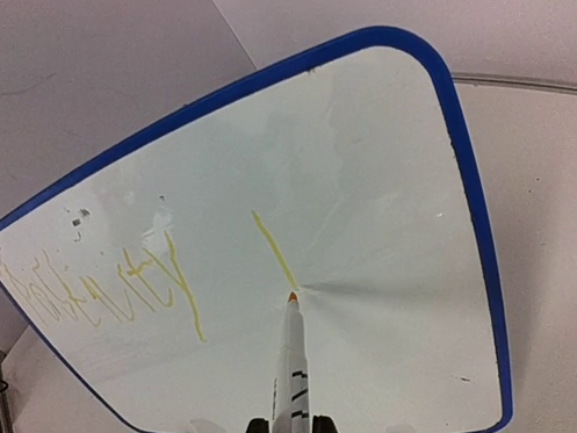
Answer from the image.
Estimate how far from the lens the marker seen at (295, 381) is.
4.3 inches
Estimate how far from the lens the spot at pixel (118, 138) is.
25.4 inches
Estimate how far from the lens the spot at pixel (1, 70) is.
19.3 inches
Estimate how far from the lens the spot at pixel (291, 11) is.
23.6 inches
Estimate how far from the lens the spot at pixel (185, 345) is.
7.9 inches
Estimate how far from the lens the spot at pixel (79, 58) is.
22.4 inches
